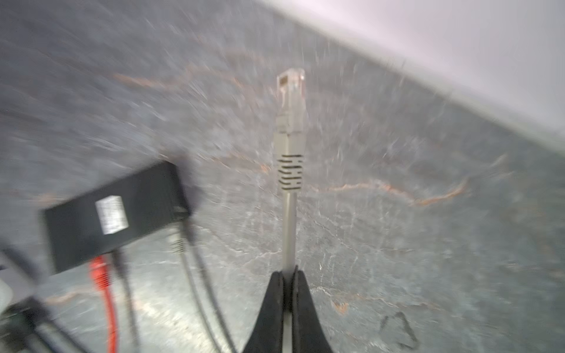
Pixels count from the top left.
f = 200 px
[request] Can you estimate how far the point at (495,185) is from the switch at pixel (112,217), in m?
[reply] 0.491
[request] How far into the scene is the switch at pixel (112,217), counting from the camera, in m?
[reply] 0.224
[request] Checking: how far is the point at (451,263) from my camera right now, in m?
[reply] 0.255
[request] What depth does the camera see the point at (126,17) at, in m?
[reply] 0.296
[request] Based on this photo, what's the distance between the point at (160,88) and the point at (218,279), in m?
[reply] 0.253
